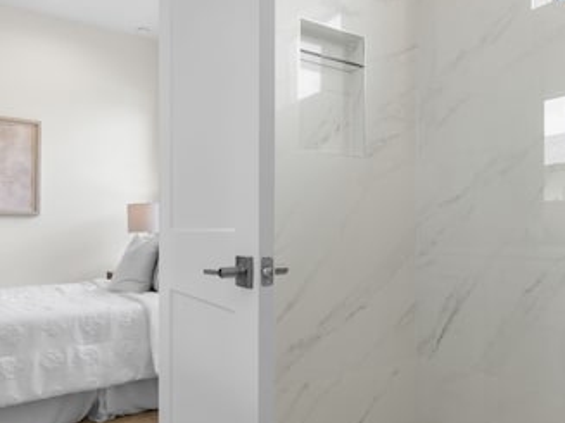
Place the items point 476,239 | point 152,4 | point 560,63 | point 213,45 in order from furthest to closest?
point 152,4
point 476,239
point 560,63
point 213,45

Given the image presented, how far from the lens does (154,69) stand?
4.95 metres

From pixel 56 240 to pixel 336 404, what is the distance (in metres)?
3.29

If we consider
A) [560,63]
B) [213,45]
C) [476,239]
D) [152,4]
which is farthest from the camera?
[152,4]

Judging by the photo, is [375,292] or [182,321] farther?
[375,292]

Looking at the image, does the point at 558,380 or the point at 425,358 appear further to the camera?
the point at 425,358

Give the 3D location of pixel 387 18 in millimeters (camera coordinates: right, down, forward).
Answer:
(436, -776, 2040)

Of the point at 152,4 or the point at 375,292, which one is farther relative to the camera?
the point at 152,4

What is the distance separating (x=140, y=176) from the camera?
4.81 m

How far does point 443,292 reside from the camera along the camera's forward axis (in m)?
1.91

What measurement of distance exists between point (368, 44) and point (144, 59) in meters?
3.33

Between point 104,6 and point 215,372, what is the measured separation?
3.80 m

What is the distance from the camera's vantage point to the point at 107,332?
2.66 metres

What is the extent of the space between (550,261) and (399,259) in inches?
24.9

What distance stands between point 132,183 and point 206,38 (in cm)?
368

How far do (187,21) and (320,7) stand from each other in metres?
0.68

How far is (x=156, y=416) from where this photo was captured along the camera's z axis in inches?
109

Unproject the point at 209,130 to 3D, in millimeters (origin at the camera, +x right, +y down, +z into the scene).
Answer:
(-164, -191, 1251)

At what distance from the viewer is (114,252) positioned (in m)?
4.67

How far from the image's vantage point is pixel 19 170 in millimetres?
4301

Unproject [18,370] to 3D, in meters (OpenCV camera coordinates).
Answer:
(-1.18, 0.73, 2.43)

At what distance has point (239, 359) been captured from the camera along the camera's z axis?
1.05 meters

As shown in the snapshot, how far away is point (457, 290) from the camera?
6.09 feet
